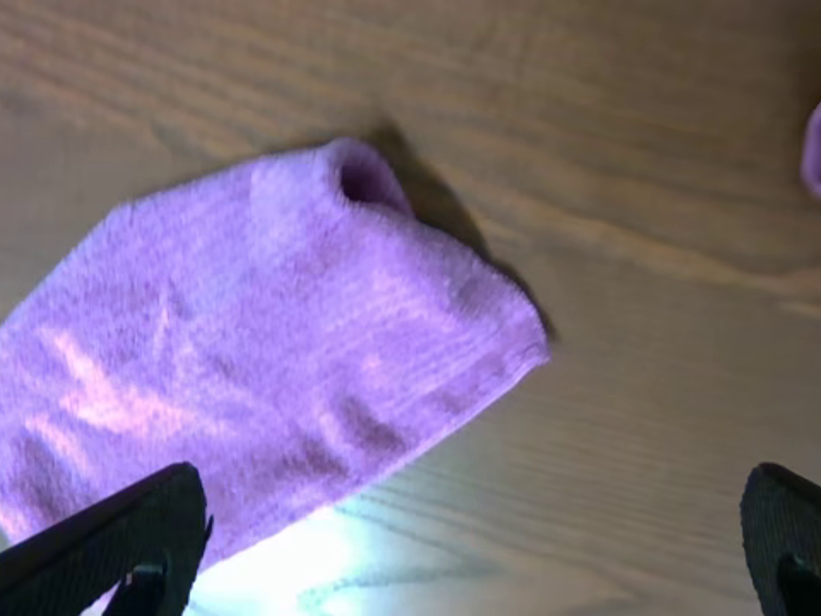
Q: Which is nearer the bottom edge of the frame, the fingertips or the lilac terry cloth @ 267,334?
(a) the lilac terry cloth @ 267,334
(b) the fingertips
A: (b)
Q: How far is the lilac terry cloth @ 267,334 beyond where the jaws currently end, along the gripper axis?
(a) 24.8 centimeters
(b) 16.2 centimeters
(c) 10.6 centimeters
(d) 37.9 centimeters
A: (b)
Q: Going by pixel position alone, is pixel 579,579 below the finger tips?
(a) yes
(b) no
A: (a)
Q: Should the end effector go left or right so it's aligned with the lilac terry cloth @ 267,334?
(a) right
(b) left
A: (b)
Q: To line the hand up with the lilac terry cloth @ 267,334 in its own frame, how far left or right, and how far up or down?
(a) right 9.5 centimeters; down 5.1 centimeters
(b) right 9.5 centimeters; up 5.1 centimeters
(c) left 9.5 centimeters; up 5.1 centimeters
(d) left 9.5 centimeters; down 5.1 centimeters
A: (d)
